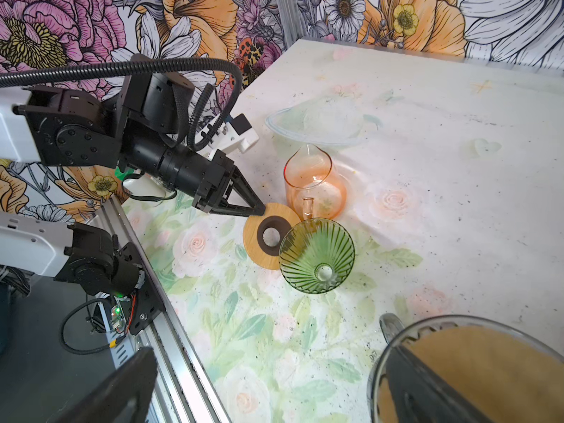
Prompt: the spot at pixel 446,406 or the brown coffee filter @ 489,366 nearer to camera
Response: spot at pixel 446,406

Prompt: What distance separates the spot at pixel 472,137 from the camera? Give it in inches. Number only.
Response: 16.1

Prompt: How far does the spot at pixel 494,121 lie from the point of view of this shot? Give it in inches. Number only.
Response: 16.2

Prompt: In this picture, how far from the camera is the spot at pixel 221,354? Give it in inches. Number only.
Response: 13.6

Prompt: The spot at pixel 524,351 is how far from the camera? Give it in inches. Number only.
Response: 5.2

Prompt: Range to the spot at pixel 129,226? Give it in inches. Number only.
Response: 22.3

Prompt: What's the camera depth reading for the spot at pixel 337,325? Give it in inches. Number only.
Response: 12.7

